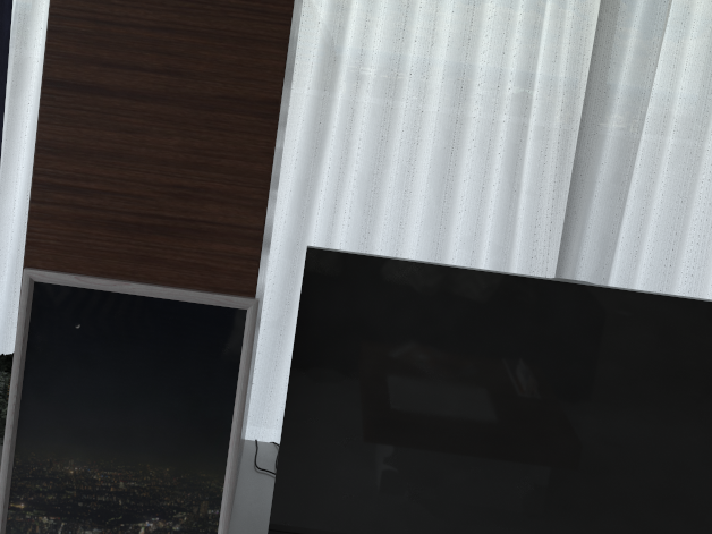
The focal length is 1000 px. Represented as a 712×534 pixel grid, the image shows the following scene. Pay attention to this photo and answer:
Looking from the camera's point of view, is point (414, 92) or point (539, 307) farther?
point (414, 92)

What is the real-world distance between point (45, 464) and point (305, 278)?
684 millimetres

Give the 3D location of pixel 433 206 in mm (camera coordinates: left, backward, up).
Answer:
(-281, -3647, 218)

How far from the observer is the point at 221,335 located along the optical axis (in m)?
2.16

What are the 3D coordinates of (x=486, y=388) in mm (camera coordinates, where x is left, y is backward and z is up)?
(-300, -2382, -274)

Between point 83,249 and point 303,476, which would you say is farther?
point 303,476

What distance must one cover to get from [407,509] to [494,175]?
1.54m

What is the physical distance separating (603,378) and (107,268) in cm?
115

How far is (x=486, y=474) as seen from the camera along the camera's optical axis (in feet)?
8.00

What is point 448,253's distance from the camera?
3707 mm

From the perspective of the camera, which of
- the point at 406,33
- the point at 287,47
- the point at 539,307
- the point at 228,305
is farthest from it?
the point at 406,33

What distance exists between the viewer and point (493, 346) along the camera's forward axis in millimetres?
2354

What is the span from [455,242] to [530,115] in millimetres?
540

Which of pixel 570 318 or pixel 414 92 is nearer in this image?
pixel 570 318

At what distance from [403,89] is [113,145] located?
1.68m

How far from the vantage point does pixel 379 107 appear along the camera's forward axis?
11.6 ft

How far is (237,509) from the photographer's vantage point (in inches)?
107

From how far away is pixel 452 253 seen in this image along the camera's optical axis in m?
3.73

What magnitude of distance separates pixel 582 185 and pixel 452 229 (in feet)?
1.60

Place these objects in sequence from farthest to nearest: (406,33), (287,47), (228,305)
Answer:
(406,33) → (228,305) → (287,47)

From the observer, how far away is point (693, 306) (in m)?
2.34

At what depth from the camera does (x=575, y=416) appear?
7.89 feet

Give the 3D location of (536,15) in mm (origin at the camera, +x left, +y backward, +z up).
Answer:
(-633, -3435, 874)
